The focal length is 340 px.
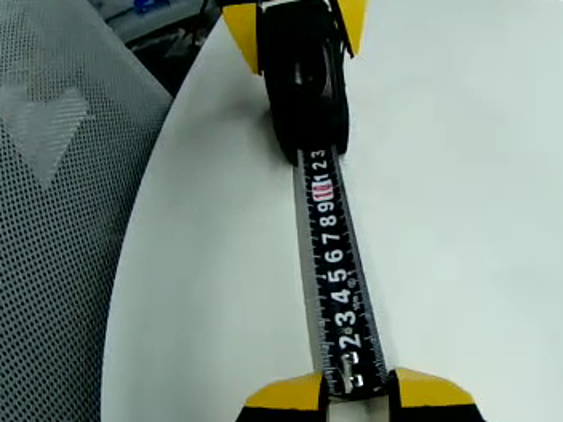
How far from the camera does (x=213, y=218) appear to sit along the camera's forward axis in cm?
19.6

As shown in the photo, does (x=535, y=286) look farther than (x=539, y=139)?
No

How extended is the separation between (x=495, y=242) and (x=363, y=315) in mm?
80

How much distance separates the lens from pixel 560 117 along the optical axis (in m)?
0.186

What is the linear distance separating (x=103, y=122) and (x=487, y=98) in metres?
0.306

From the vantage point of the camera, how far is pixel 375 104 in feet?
0.760

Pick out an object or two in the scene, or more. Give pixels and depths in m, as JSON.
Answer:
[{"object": "case", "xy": [309, 83], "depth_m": 0.170}, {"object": "numbered blade", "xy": [339, 283], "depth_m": 0.137}]

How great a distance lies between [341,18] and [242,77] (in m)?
0.148

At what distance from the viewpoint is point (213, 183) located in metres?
0.216

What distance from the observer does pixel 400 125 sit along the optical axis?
212mm

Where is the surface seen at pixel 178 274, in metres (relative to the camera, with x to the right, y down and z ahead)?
(-0.058, 0.034, 0.178)

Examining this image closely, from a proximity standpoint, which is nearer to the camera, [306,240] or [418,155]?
[306,240]

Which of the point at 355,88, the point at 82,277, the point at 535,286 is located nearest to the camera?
the point at 535,286

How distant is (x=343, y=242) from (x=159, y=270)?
105 mm

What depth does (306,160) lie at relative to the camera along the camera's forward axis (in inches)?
7.49

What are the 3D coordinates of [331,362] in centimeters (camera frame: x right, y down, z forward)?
(1.6, 5.5, 11.4)

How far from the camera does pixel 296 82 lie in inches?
6.70

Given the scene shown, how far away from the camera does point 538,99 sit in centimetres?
20.3
